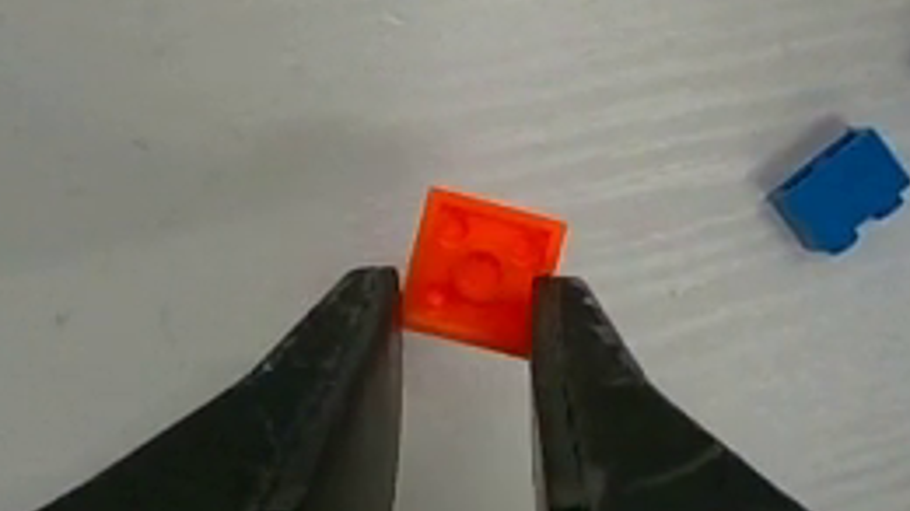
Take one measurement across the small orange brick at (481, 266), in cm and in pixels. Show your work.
Actual span ≈ 1.5 cm
Edge pixels: (462, 340), (498, 205)
Span in pixels = √((498 - 462)² + (340 - 205)²) = 140 px
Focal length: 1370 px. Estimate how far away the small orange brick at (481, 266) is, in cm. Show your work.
Distance = focal length · actual span / span in pixels = 1370 · 1.5 / 140 = 14.7 cm
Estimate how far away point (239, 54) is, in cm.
18.1
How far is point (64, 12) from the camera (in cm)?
17.8
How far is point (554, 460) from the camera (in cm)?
9.4
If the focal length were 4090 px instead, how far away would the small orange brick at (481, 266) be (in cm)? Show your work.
Distance = focal length · actual span / span in pixels = 4090 · 1.5 / 140 = 43.8 cm
